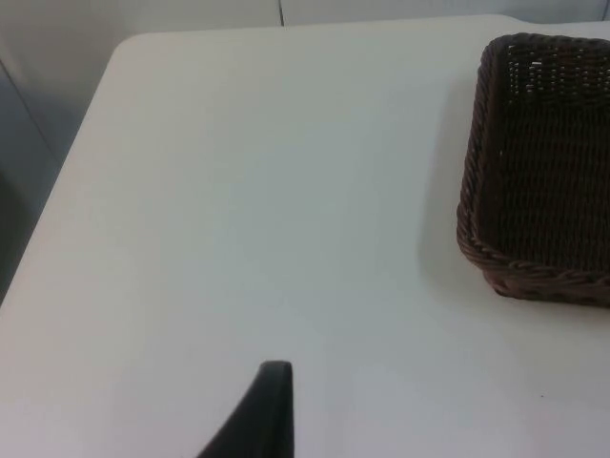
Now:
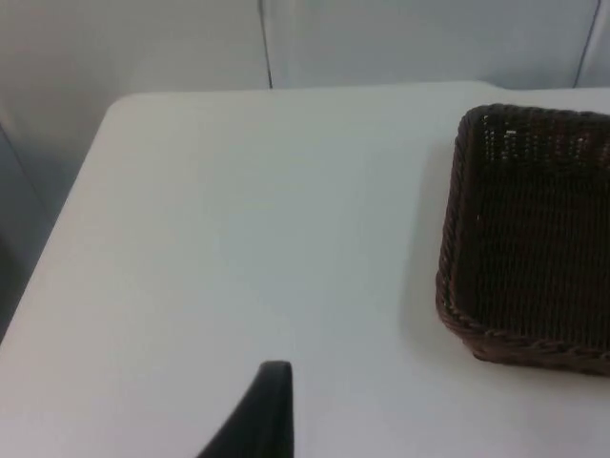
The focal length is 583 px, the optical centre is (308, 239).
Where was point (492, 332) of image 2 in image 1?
[516, 263]
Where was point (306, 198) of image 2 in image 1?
[320, 137]
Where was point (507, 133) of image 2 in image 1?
[532, 64]
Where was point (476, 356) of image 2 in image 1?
[497, 292]
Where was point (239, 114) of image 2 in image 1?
[250, 53]
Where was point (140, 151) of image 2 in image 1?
[148, 90]
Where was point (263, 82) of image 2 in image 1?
[275, 19]
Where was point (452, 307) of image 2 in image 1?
[474, 239]
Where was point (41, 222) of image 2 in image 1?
[50, 172]
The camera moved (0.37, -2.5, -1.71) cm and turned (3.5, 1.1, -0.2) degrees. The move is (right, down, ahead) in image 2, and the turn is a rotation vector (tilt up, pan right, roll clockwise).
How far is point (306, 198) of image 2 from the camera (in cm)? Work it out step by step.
Same point in image 1: (320, 137)
Lens distortion: small
Corrected for the turn = (320, 137) rotated by (-3.5, -1.1, 0.2) degrees = (309, 173)
Disparity in y = 173 − 198 = -25 px
Pixels from centre = 173 − 239 = -66 px
Depth = (focal length × move down − pixels from centre × move ahead) ÷ disparity = (583 × (-2.5) − (-66) × (-1.71)) ÷ (-25) = (-1457.5 − 112.86) ÷ (-25) = -1570.36 ÷ (-25) = 62.8 cm
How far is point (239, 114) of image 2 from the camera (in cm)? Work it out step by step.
Same point in image 1: (250, 53)
Lens distortion: small
Corrected for the turn = (250, 53) rotated by (-3.5, -1.1, 0.2) degrees = (240, 91)
Disparity in y = 91 − 114 = -23 px
Pixels from centre = 91 − 239 = -148 px
Depth = (focal length × move down − pixels from centre × move ahead) ÷ disparity = (583 × (-2.5) − (-148) × (-1.71)) ÷ (-23) = (-1457.5 − 253.08) ÷ (-23) = -1710.58 ÷ (-23) = 74.4 cm
